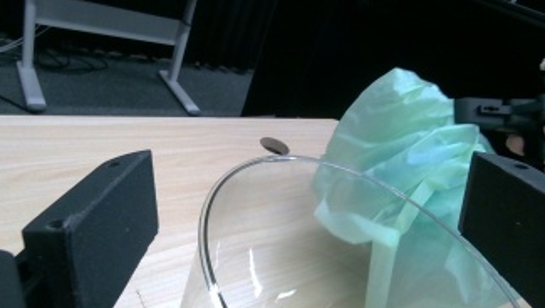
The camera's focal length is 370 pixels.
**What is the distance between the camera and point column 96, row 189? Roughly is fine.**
Close to 3 in.

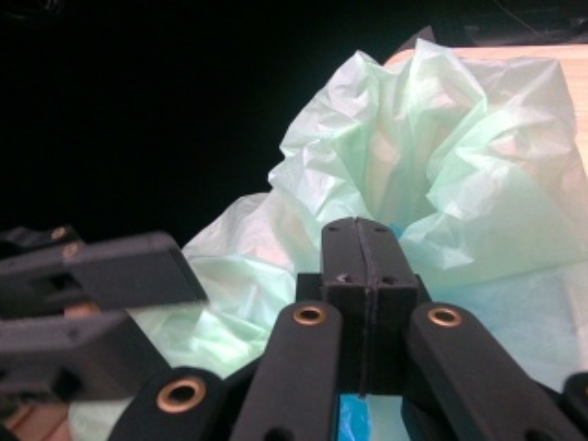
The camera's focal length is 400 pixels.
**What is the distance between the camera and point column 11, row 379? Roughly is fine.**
Close to 4 in.

